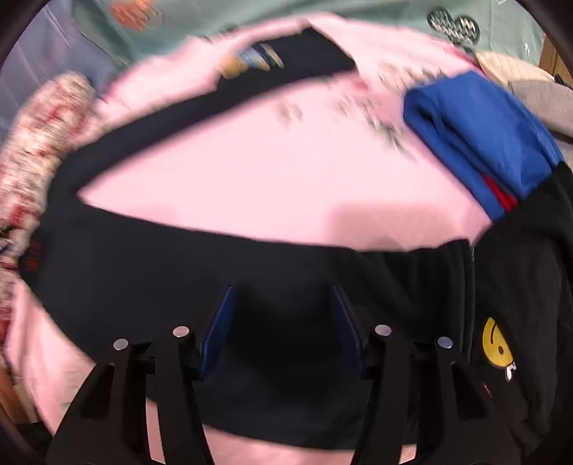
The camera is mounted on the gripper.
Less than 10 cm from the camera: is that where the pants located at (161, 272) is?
no
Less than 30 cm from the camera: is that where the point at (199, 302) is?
yes
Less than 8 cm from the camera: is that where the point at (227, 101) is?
no
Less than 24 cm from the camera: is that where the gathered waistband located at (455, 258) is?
yes
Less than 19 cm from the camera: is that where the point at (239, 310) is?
yes
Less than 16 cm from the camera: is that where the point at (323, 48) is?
no
